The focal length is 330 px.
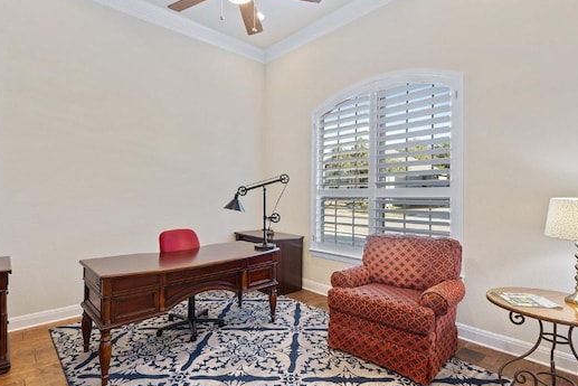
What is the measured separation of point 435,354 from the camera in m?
2.33

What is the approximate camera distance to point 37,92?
10.0ft

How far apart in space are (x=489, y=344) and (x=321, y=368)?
1.53 meters

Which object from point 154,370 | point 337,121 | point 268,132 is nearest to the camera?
point 154,370

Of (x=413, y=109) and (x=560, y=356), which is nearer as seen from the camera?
(x=560, y=356)

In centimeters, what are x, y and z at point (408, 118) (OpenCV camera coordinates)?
(121, -76, 345)

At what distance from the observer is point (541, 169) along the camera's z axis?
8.77 feet

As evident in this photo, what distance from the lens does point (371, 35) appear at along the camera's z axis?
3.79m

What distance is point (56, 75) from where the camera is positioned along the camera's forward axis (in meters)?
3.17

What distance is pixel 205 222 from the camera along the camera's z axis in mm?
4378

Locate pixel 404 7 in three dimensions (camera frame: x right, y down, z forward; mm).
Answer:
(1182, -1918, 3506)

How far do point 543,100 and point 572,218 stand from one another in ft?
3.35

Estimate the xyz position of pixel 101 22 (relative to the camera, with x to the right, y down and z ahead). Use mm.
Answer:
(-2024, -1827, 3469)

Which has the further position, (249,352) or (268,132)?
(268,132)

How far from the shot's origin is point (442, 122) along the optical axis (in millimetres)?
3234

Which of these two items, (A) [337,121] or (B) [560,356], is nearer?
(B) [560,356]

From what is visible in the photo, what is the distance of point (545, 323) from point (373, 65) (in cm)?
287

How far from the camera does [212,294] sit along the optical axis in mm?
4017

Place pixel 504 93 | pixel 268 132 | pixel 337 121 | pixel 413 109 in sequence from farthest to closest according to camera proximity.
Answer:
1. pixel 268 132
2. pixel 337 121
3. pixel 413 109
4. pixel 504 93

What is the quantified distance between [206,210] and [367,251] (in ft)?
7.33

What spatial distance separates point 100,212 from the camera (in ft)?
11.4

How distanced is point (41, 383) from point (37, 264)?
4.38ft

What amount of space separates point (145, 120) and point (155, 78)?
527 mm
